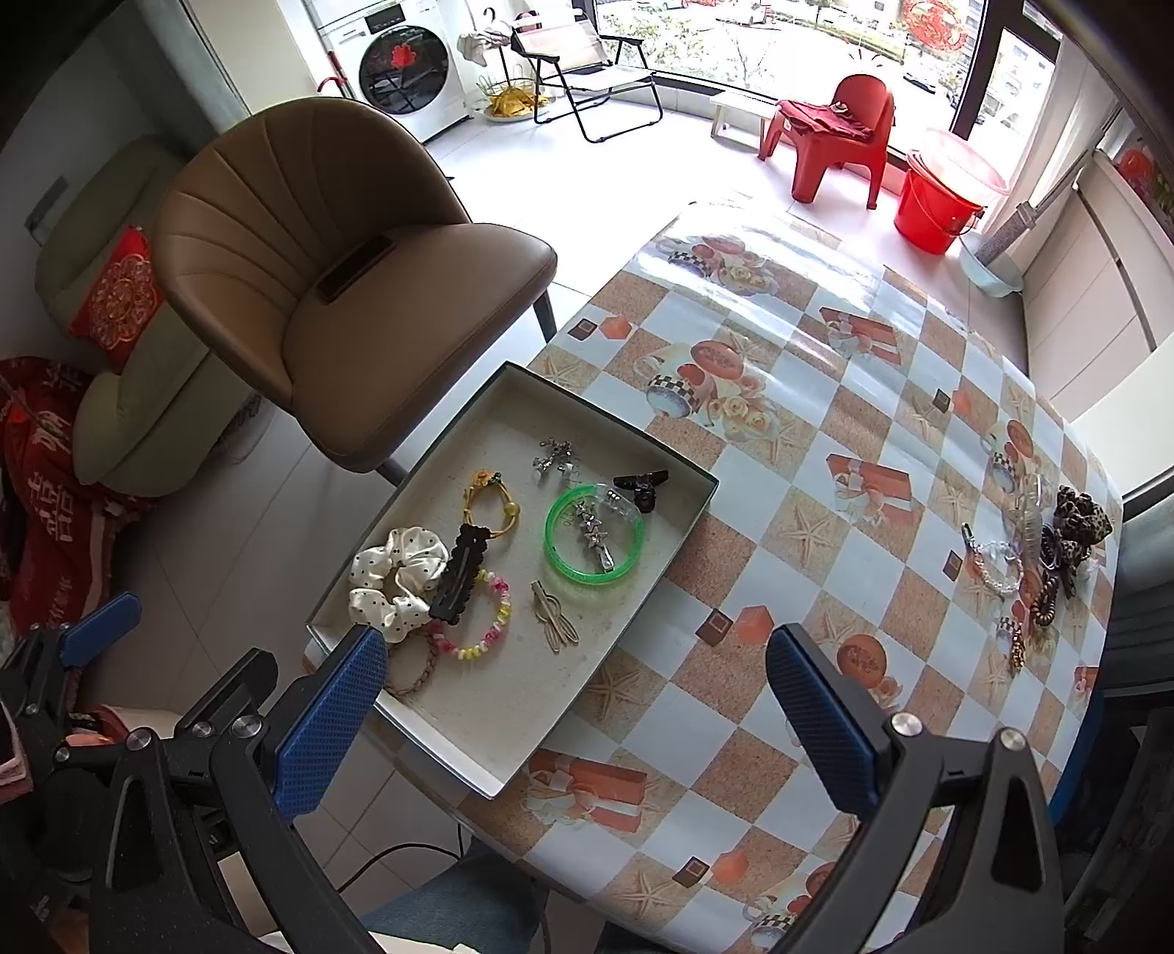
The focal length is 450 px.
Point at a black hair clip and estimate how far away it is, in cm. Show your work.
Location: (456, 577)
Opposite edges: (441, 621), (478, 526)
Size in pixels = sqrt((478 - 441)^2 + (621 - 526)^2) = 102 px
True size: about 8.1 cm
Distance = focal length * true size / size in pixels = 450 * 8.1 / 102 = 35.7 cm
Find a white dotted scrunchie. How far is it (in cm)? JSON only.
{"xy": [396, 577], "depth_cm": 34.6}
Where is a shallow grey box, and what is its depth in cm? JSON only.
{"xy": [513, 734], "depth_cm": 31.5}
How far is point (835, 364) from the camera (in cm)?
39.0
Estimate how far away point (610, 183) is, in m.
1.348
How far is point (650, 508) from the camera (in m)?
0.357
